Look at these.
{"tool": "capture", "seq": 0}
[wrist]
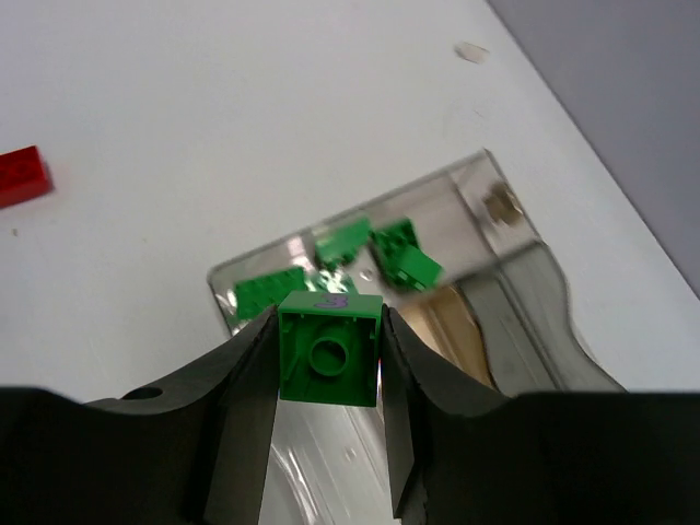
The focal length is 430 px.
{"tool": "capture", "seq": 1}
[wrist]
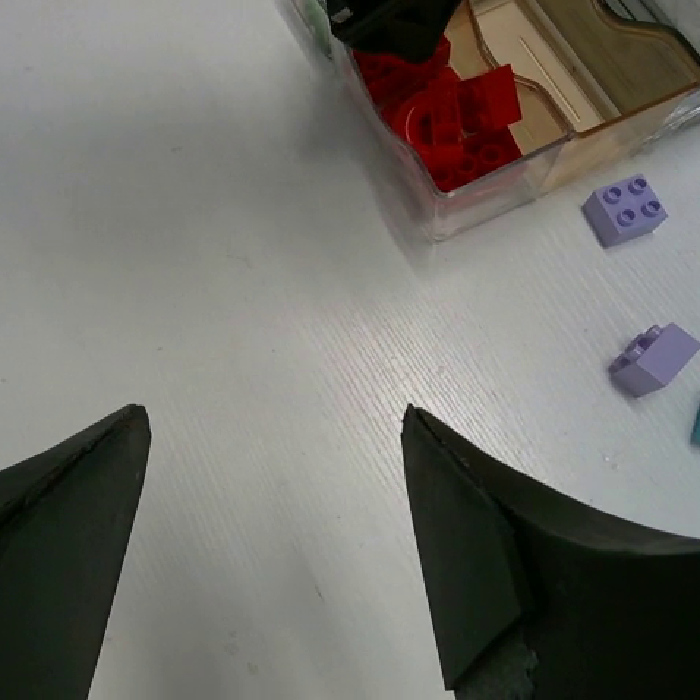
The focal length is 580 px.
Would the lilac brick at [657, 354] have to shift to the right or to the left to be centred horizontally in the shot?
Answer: left
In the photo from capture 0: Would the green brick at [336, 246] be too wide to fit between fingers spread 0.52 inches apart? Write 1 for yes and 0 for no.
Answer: 1
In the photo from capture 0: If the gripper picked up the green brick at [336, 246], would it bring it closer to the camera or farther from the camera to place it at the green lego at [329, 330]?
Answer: closer
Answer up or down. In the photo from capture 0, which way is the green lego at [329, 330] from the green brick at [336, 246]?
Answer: down
